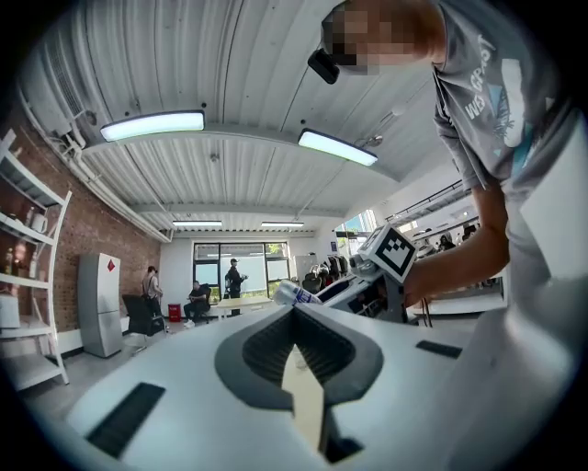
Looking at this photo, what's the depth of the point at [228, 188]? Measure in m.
2.43 m
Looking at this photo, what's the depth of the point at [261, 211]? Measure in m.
3.23 m
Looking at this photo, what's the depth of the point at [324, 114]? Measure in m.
1.32 m
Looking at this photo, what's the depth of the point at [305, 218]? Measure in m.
4.30 m
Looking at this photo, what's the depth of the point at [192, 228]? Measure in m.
3.89 m
